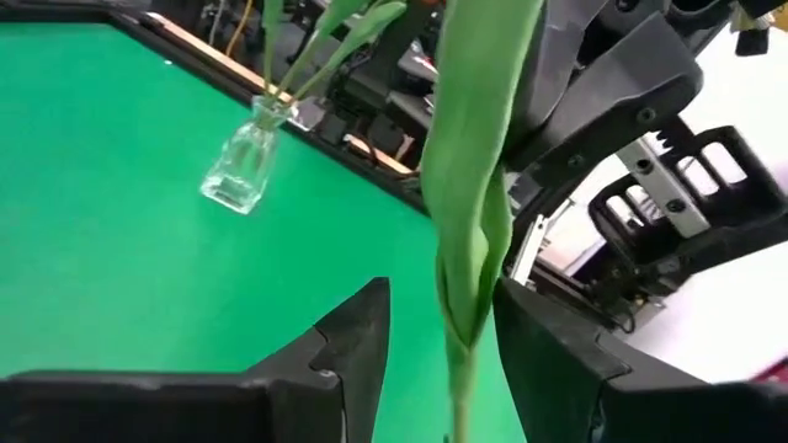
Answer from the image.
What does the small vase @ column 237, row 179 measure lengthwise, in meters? ~0.121 meters
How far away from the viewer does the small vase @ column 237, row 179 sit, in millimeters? ~404 millimeters
